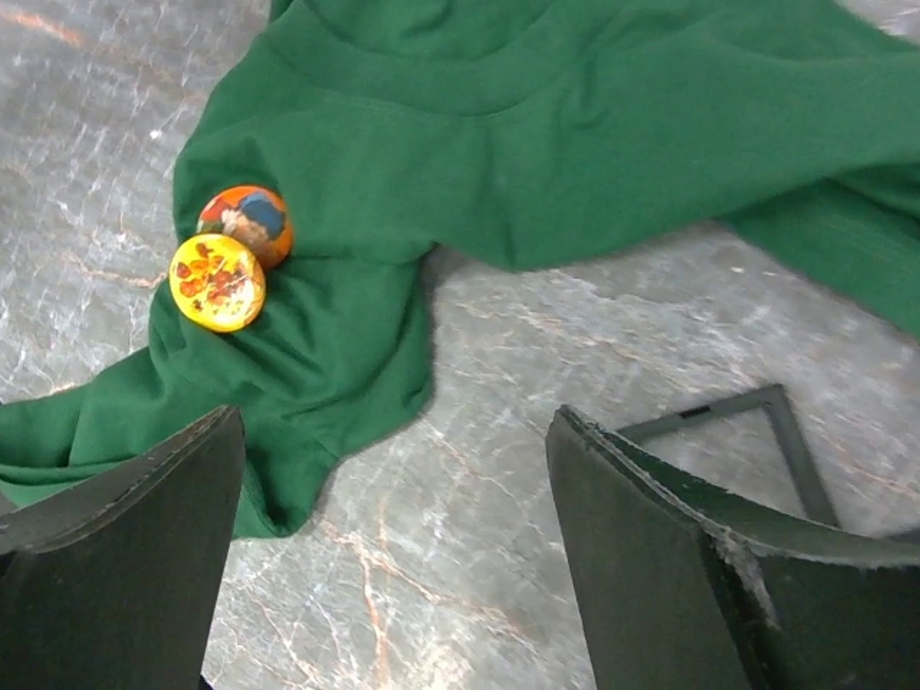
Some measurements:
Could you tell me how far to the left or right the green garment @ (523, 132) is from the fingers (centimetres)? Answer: right 5 cm
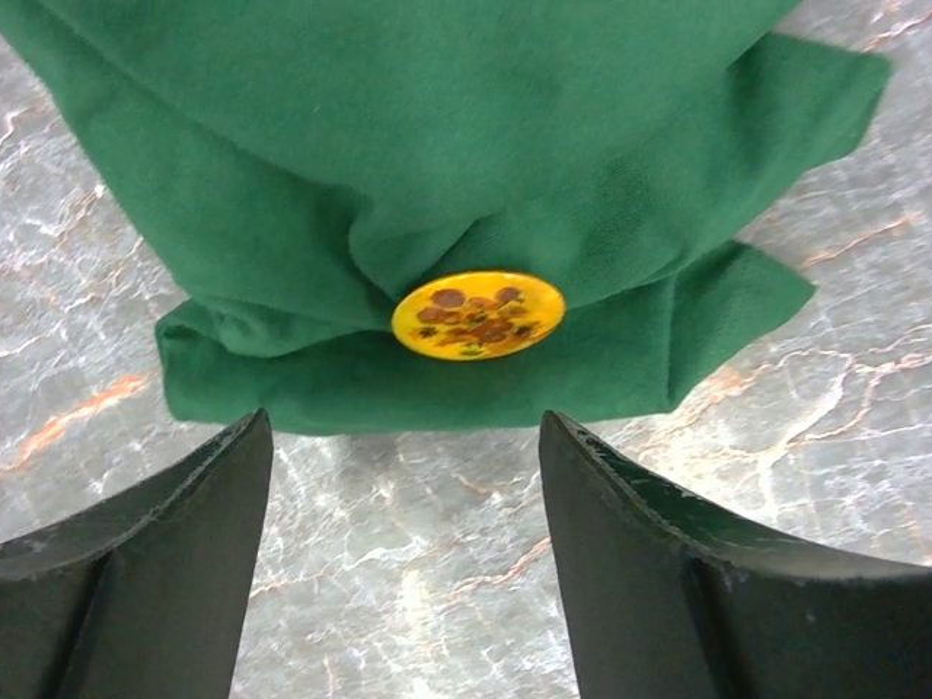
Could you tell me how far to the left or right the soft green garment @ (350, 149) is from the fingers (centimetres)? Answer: left 1 cm
